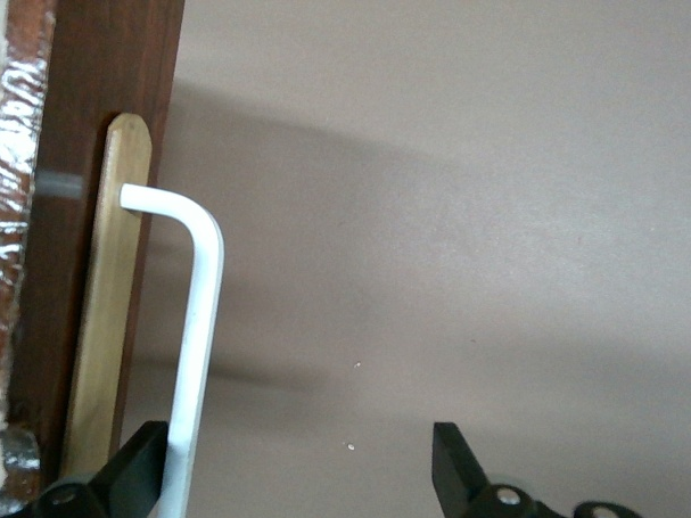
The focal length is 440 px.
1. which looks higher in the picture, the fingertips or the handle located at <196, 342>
the handle located at <196, 342>
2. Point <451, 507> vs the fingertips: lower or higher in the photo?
lower
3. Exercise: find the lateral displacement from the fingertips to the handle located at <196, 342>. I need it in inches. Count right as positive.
-1.1
